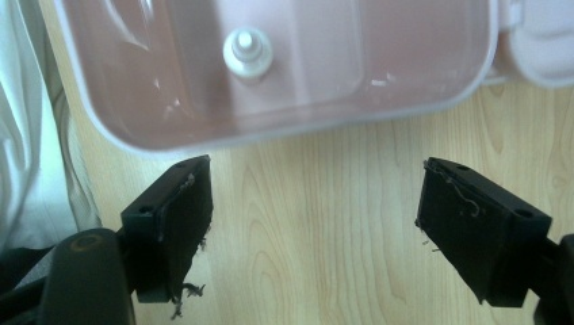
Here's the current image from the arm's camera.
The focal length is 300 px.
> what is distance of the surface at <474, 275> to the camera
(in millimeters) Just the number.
76
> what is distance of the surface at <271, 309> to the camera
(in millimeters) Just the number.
272
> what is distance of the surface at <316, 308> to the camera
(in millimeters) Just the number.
277
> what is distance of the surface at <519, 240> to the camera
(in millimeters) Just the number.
65
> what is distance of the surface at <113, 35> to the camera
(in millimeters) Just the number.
214
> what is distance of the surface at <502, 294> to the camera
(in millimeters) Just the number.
70
